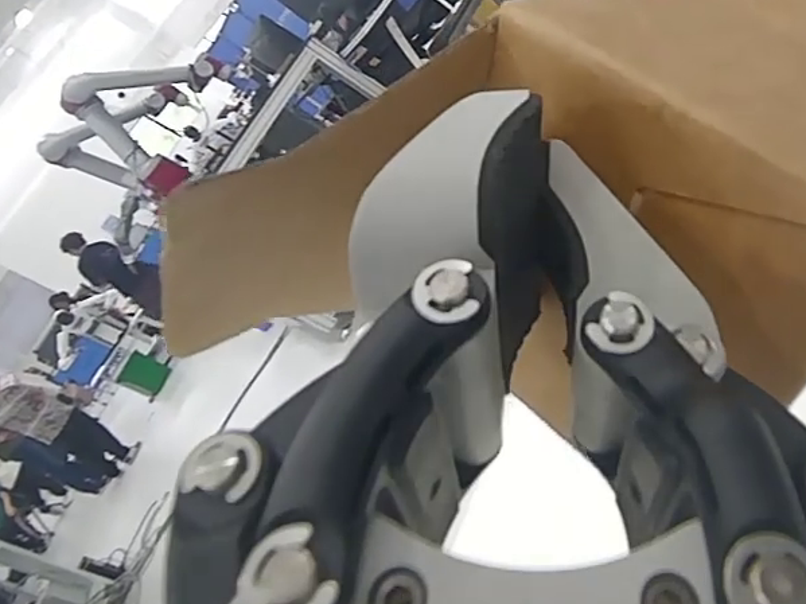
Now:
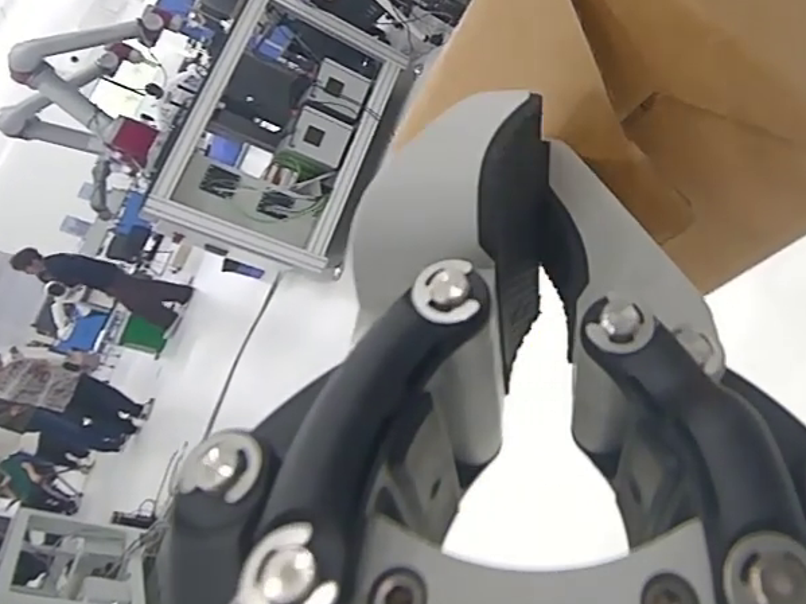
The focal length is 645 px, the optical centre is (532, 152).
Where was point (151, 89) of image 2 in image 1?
[189, 132]
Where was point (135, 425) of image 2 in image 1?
[118, 468]
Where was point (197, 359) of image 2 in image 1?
[191, 407]
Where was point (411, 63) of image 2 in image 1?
hidden
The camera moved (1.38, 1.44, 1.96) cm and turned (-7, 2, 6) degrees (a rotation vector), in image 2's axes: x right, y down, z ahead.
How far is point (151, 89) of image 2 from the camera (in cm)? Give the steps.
Same point in image 1: (189, 132)
Lens distortion: too large to triangulate
Depth by eye ≈ 342.0 cm
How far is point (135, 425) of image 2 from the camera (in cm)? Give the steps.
Same point in image 1: (118, 468)
Lens distortion: too large to triangulate
Depth by eye ≈ 525.9 cm
